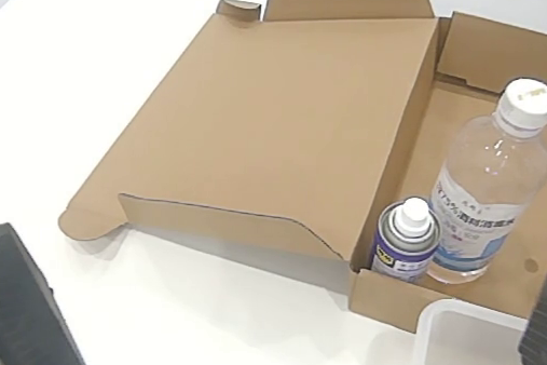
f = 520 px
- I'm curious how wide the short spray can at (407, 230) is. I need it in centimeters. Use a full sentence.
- In reality, the short spray can at (407, 230) is 4 cm wide.
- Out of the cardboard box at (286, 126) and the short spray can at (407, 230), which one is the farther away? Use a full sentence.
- From the camera's viewpoint, the farther of the cardboard box at (286, 126) and the short spray can at (407, 230) is the cardboard box.
